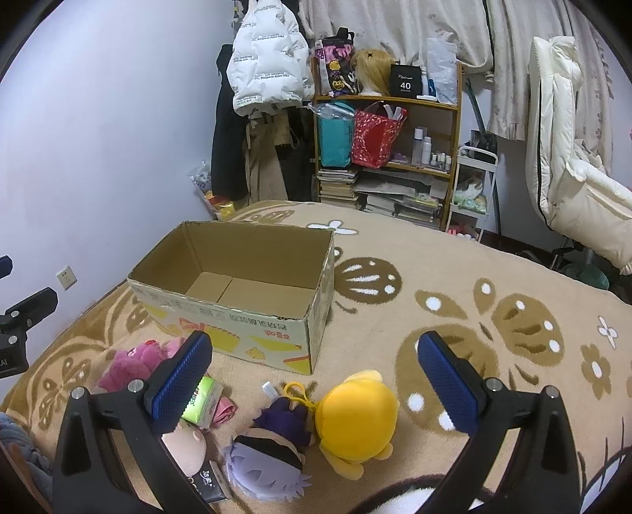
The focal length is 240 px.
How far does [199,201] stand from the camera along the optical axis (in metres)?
1.287

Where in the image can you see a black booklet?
(211,486)

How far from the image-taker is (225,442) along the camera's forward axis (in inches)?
7.76

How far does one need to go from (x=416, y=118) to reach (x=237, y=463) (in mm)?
1402

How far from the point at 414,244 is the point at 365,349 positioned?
0.936 ft

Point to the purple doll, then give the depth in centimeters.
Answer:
[273,447], 16.3 centimeters

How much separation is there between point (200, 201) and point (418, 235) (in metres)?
1.231

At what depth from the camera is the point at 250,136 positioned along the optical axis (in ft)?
3.447

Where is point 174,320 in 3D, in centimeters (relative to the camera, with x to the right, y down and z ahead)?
(-18.1, 7.4, 26.9)

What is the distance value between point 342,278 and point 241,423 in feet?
0.885

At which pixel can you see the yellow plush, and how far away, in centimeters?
[360,415], 19.0 centimeters

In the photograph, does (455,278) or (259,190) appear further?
(259,190)

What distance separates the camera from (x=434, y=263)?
1.402ft

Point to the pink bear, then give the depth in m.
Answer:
(126,366), 0.183 m

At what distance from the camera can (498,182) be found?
1.028 meters

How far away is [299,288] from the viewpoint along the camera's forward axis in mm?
382

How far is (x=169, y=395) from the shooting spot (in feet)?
0.203

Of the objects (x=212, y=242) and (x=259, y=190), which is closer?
(x=212, y=242)

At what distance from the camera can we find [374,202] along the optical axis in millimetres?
1207

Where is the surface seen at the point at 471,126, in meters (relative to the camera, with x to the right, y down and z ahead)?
(0.842, -0.733, 0.961)

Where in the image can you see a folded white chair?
[569, 158]

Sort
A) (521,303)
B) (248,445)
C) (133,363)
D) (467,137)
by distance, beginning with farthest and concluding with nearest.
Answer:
(467,137) → (521,303) → (133,363) → (248,445)
